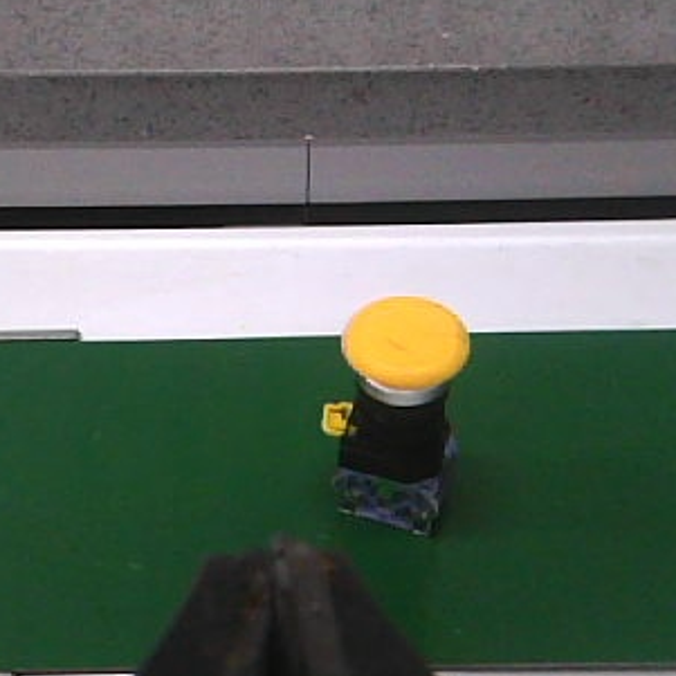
Query: The yellow button near (x=405, y=342) less wide than 5 centimeters?
Result: yep
